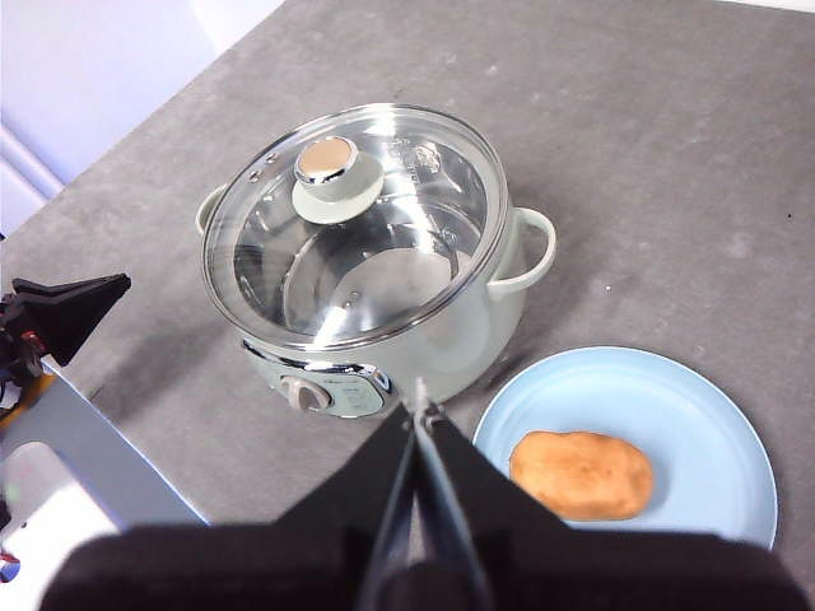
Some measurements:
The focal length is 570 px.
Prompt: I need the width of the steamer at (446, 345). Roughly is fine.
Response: Roughly 9 inches.

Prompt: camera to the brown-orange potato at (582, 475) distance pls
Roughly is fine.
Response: Roughly 15 inches.

